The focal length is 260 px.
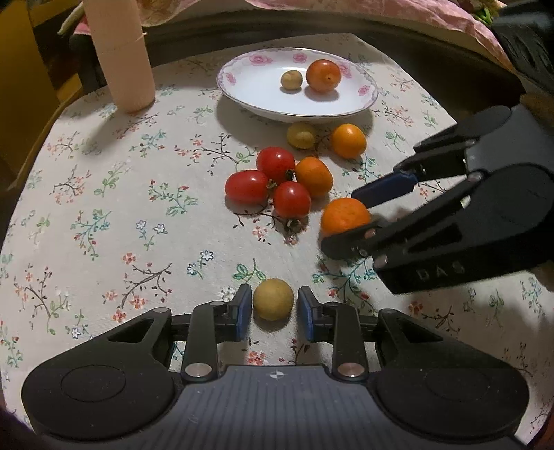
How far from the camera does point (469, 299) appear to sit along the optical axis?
0.17m

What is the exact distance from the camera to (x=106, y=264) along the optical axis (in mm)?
171

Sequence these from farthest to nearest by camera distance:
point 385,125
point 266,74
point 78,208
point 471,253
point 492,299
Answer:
point 266,74
point 385,125
point 78,208
point 492,299
point 471,253

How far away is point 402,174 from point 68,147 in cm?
36.6

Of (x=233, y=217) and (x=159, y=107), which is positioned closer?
(x=233, y=217)

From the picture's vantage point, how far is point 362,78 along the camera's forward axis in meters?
0.27

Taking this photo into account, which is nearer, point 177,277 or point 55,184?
point 177,277

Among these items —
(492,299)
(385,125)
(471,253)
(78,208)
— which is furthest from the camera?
(385,125)

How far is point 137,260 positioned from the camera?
0.18 meters

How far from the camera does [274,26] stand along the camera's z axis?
0.29 metres

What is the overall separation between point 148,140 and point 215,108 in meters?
0.09

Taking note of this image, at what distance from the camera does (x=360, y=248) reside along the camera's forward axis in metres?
0.14

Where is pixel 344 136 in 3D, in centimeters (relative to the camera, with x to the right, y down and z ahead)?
(6.0, -8.6, 21.3)

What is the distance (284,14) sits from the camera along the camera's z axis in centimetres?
28.2

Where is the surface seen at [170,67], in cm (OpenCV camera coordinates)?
(-15.4, -24.1, 29.7)

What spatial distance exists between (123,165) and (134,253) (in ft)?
0.34

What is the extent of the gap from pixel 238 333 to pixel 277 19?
40.2 centimetres

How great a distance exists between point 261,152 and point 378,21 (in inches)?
14.67

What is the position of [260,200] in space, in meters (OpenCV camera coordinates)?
(-0.012, -0.024, 0.194)

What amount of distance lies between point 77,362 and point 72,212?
206 millimetres

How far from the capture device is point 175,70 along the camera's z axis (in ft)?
0.99

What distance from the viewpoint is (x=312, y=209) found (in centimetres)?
20.4

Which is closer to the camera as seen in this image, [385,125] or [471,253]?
[471,253]
